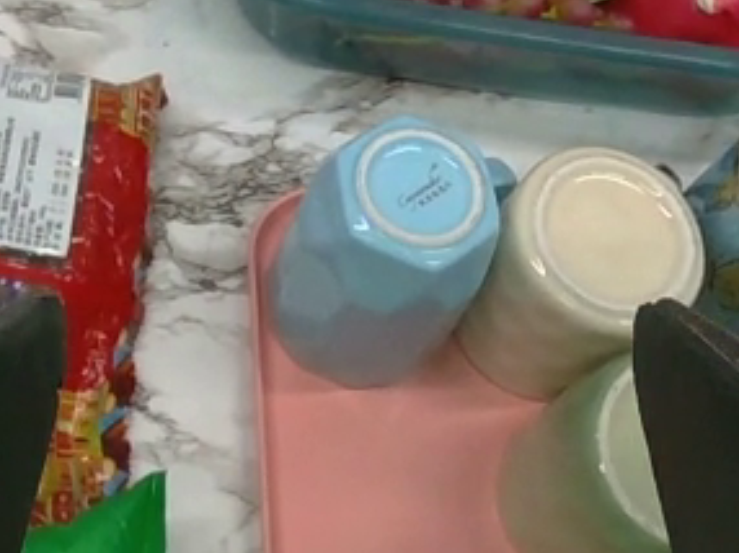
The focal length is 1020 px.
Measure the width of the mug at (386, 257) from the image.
7.1 centimeters wide.
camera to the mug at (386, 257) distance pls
Around 35.0 centimeters.
